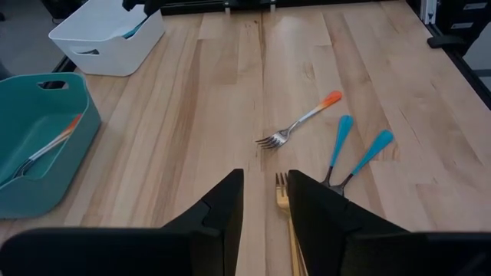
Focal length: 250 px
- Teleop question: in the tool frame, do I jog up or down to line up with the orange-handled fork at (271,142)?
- Down.
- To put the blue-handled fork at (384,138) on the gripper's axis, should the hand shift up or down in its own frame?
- Down.
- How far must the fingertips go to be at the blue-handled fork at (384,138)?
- 300 millimetres.
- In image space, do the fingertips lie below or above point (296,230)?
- Above.
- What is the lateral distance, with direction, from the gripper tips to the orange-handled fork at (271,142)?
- Right 25 millimetres.
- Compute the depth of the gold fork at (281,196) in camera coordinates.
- 292 millimetres.
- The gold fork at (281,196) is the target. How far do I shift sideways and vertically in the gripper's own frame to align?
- Right 30 millimetres, then down 106 millimetres.
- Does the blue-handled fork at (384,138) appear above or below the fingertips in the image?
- Above.
